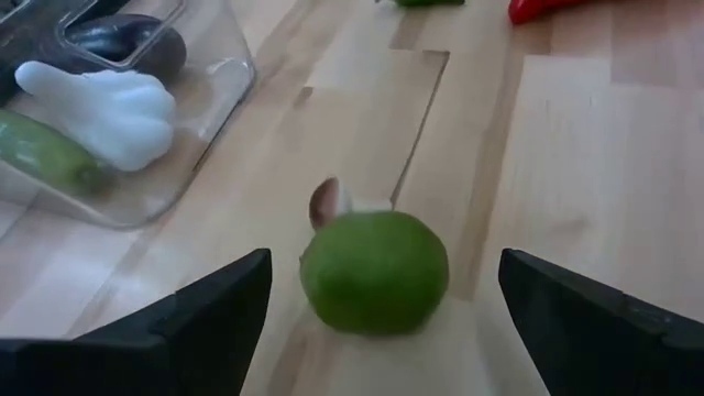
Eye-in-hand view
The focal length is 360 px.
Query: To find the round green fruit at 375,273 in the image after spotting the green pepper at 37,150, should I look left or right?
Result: right
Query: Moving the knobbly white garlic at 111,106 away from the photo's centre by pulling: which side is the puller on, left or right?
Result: left
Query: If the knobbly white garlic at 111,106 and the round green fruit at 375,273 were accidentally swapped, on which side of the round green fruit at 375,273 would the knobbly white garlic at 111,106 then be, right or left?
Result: right
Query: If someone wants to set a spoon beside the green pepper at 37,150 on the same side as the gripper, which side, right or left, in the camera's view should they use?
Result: right
